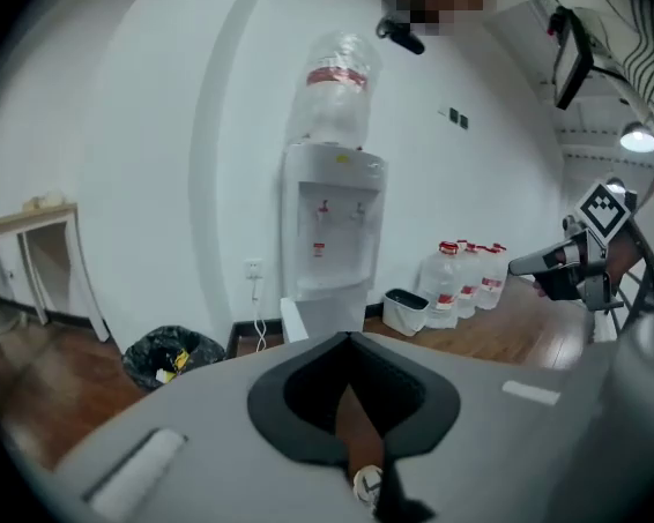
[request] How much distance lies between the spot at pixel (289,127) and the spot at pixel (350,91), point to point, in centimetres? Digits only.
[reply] 22.3
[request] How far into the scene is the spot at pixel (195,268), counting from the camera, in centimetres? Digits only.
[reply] 47.8
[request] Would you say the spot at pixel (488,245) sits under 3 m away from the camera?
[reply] Yes
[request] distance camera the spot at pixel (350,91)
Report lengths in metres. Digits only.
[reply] 0.385
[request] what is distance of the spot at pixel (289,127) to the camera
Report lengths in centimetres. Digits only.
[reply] 47.9
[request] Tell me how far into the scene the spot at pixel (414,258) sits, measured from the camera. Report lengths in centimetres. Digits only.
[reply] 98.5
